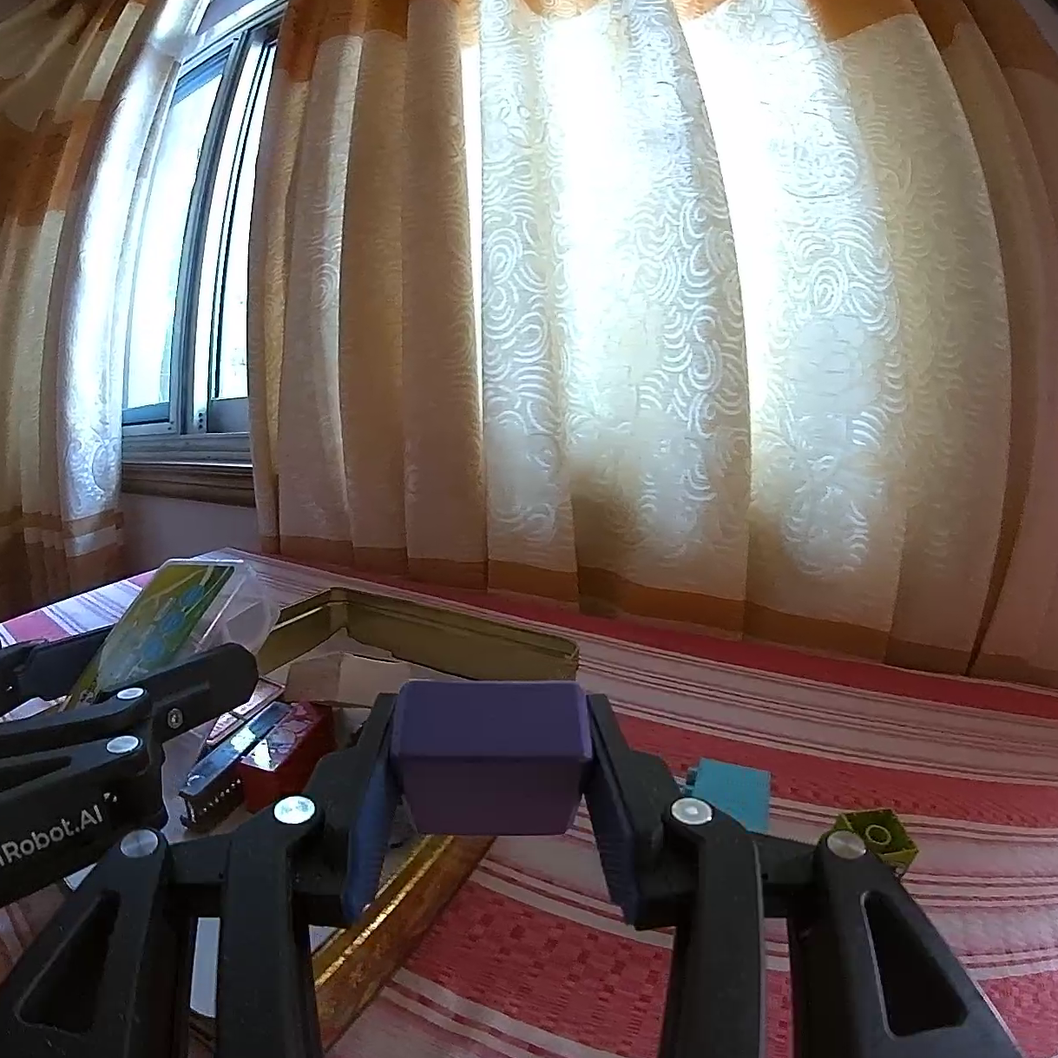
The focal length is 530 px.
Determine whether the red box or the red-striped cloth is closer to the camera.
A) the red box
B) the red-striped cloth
A
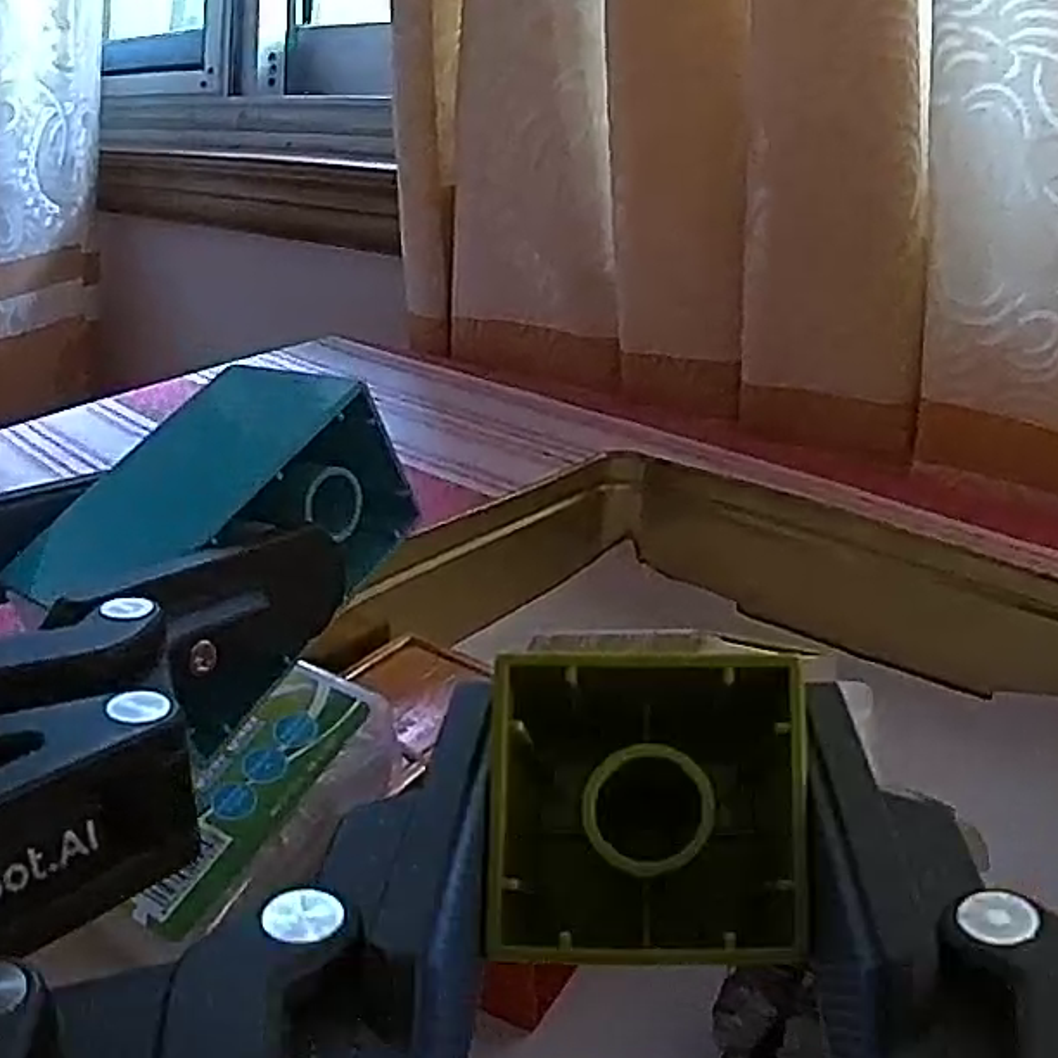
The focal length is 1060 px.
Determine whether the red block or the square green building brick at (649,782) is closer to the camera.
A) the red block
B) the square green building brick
B
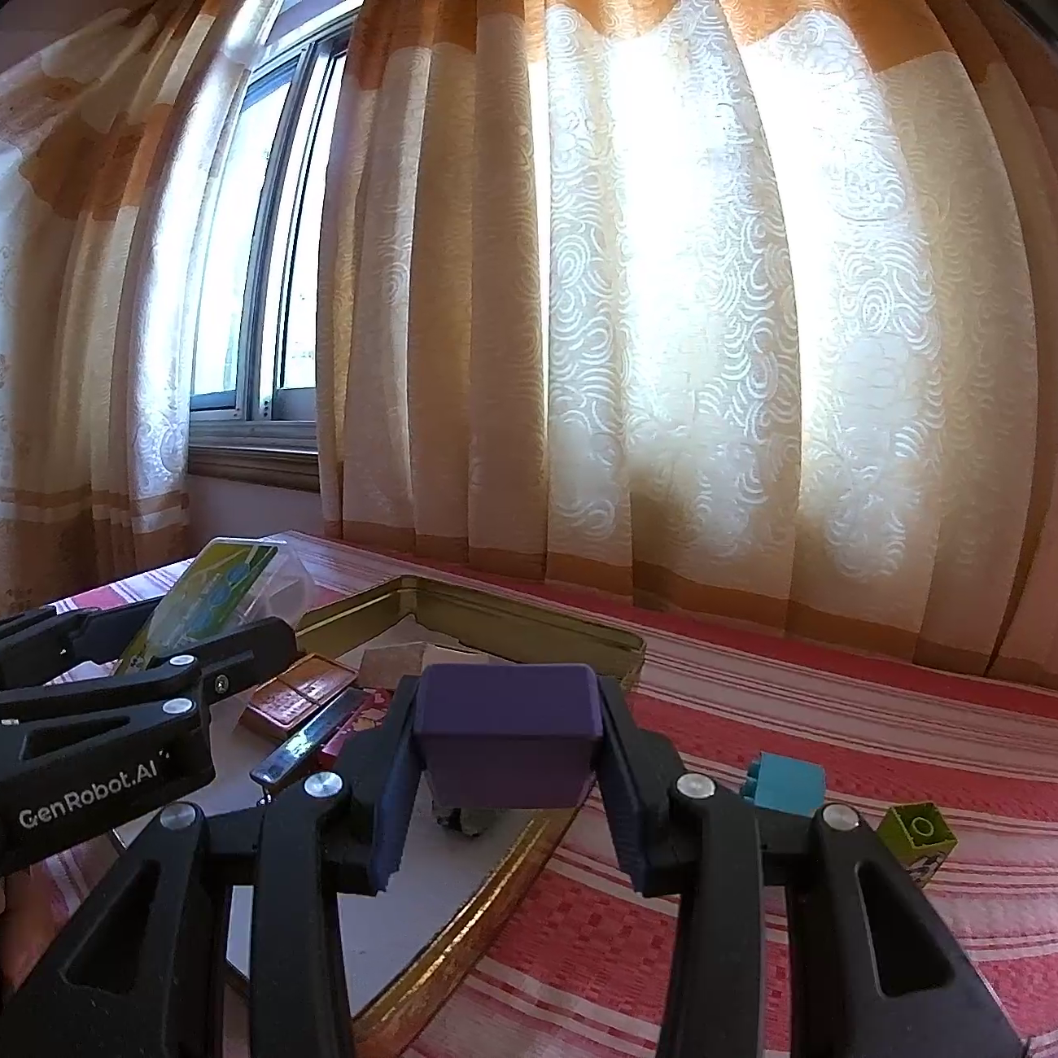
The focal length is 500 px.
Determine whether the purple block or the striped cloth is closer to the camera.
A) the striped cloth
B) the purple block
B
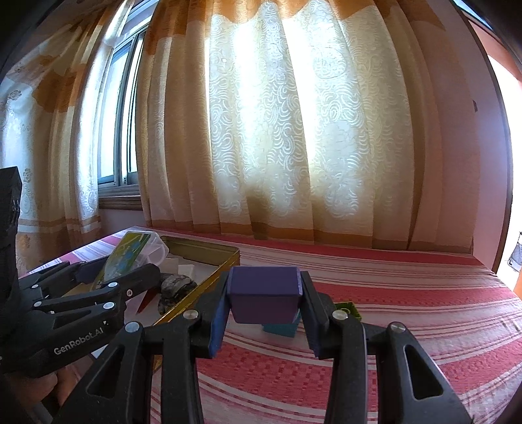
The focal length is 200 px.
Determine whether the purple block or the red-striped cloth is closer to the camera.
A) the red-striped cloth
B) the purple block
B
